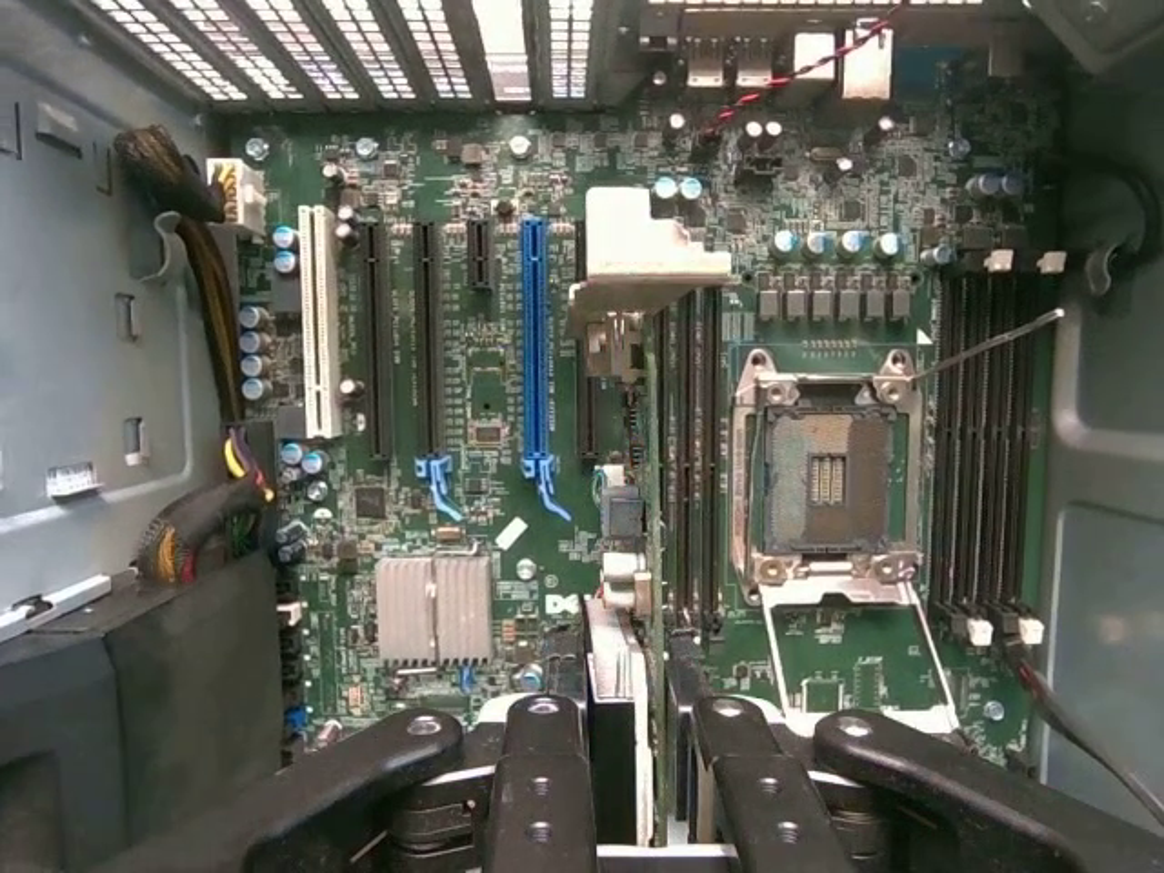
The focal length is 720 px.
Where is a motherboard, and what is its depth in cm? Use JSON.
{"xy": [730, 459], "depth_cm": 28.4}
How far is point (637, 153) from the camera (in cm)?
27.5
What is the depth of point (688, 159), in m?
0.275
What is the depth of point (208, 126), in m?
0.265
